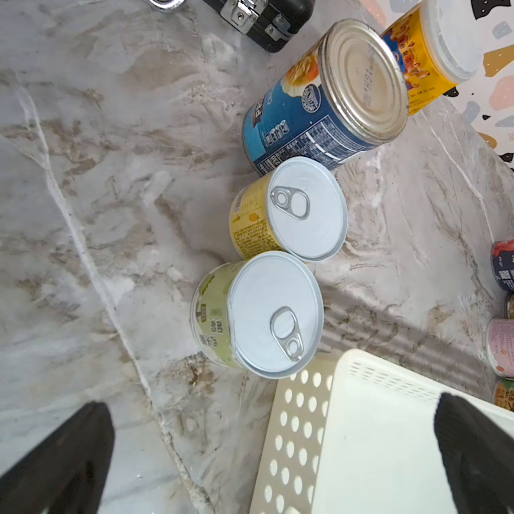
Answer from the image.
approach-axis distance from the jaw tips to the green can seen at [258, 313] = 10.2 cm
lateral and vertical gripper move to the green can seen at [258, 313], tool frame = left by 1.0 cm; down by 5.3 cm
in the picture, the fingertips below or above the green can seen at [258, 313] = below
